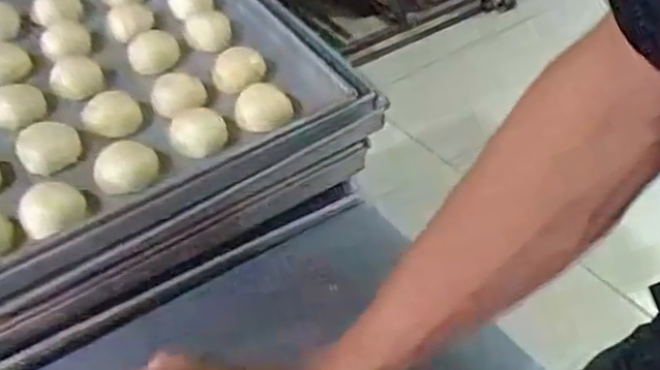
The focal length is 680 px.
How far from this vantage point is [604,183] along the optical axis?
0.337m

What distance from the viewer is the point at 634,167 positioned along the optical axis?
0.335 m

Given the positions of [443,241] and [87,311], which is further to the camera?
[87,311]

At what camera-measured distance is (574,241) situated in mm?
361

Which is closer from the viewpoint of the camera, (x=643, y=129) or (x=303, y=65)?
(x=643, y=129)

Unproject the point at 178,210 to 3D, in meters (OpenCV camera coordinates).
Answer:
(-0.126, 0.021, 0.559)

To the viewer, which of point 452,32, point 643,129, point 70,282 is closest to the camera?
point 643,129

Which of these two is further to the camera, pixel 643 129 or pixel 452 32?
pixel 452 32

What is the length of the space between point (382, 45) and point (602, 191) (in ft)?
6.513

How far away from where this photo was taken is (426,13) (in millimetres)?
2407

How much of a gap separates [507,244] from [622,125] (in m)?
0.083

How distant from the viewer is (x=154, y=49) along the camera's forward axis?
685 millimetres

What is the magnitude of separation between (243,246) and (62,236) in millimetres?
148

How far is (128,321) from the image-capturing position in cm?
54.2

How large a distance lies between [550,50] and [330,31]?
89.8 cm

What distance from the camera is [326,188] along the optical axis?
622mm

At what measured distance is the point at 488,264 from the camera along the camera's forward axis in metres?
0.362

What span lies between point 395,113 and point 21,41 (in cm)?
173.4

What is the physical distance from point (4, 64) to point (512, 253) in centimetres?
53.4

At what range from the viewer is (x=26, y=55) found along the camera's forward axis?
68.5cm

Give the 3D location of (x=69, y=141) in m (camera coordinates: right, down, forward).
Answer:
(-0.231, -0.039, 0.599)

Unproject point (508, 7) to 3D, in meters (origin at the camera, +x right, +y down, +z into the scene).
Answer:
(0.665, -0.661, 2.516)

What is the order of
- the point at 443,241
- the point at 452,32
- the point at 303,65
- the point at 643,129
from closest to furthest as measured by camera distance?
1. the point at 643,129
2. the point at 443,241
3. the point at 303,65
4. the point at 452,32
